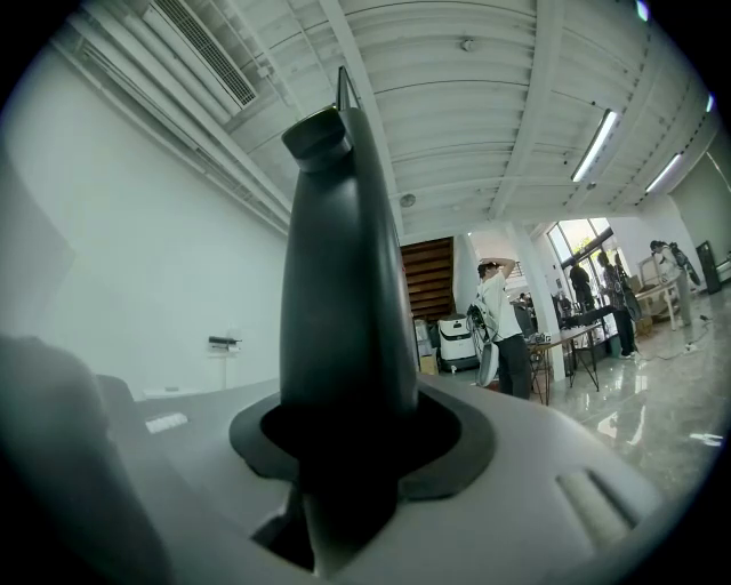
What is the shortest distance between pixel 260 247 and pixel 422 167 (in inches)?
82.68

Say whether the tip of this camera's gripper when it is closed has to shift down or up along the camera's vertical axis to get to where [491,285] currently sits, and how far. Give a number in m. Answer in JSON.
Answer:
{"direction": "up", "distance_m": 0.074}

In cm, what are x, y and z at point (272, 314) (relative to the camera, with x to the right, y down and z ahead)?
(-102.6, 31.5, 182.4)

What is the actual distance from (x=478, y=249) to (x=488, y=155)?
5.361 feet

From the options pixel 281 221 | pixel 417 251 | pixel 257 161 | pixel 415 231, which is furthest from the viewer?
pixel 417 251

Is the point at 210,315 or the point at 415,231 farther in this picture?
the point at 415,231

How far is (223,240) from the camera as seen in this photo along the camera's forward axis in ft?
4.451

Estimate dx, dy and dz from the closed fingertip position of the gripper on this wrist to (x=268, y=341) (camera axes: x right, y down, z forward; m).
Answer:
(-1.003, 0.531, 1.582)

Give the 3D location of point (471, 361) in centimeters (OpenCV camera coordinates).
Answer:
(182.3, 124.7, 247.0)

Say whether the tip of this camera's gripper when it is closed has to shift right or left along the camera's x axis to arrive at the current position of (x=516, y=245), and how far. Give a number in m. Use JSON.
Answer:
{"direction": "right", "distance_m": 2.441}

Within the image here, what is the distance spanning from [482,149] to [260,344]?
321.4 centimetres

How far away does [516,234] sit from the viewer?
84.53 inches

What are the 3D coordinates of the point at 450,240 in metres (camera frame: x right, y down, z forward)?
(1.668, -0.883, 2.983)

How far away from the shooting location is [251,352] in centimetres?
144.8

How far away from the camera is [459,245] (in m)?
2.857

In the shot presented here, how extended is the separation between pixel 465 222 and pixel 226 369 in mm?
3624

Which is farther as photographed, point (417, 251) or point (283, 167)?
point (417, 251)

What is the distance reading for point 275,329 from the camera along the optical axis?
1823mm

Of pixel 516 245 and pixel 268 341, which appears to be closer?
pixel 268 341

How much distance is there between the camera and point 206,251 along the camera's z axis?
1.174 meters

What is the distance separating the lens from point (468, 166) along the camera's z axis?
1.623 m

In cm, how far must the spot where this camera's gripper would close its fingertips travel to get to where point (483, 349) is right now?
187.7

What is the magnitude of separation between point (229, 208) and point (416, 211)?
2.440 meters

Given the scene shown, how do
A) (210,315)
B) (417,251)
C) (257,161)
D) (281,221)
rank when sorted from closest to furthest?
(210,315) < (257,161) < (281,221) < (417,251)

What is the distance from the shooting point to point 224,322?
1251mm

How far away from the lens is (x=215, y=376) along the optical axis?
1037 millimetres

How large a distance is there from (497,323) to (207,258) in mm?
2679
